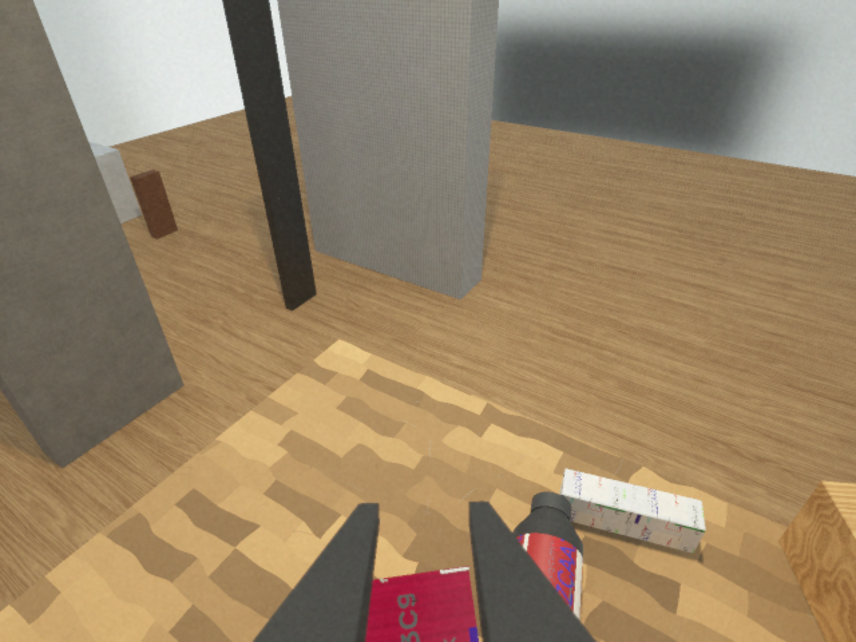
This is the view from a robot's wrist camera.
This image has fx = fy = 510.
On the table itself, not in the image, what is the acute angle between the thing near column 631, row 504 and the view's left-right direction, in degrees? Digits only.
17
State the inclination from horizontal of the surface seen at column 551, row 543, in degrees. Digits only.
3
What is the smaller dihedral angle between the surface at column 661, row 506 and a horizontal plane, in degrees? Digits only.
0
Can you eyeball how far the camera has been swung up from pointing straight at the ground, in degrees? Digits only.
54
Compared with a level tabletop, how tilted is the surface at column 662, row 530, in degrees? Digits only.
90
